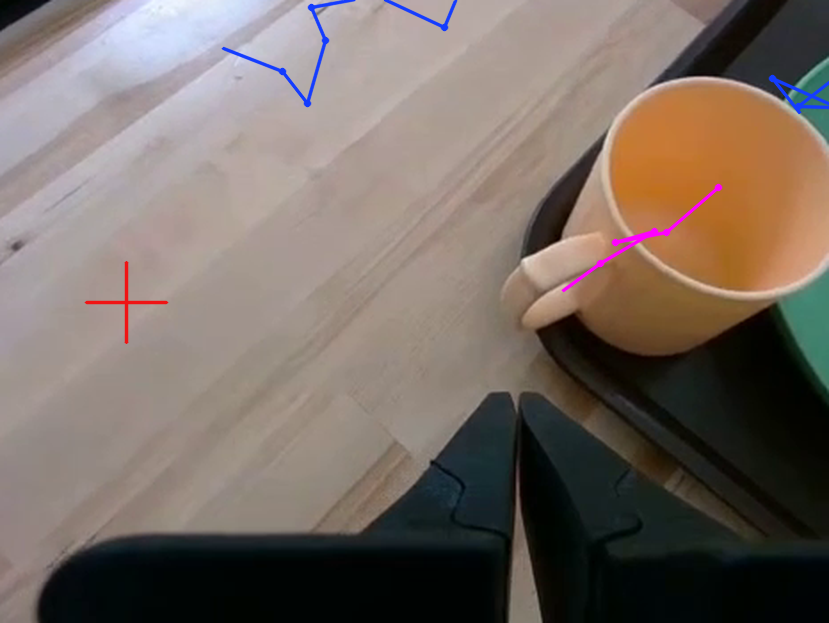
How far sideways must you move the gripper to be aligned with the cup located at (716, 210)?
right 10.1 centimeters
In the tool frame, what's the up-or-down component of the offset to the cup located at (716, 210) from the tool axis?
up 1.5 centimeters
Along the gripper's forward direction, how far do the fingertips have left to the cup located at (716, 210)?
around 16.5 centimeters
